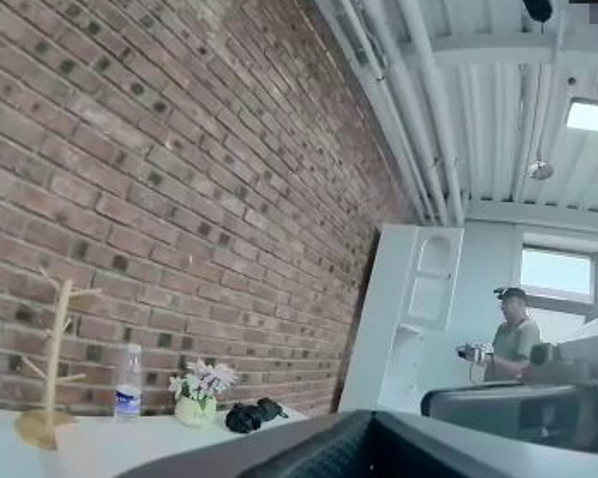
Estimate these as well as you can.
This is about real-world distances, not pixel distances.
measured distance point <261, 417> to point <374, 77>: 6 ft
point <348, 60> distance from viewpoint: 5 ft
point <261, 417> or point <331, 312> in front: point <261, 417>
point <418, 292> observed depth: 5 ft
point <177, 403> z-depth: 2 ft
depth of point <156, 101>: 2 ft
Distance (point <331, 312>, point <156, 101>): 4 ft
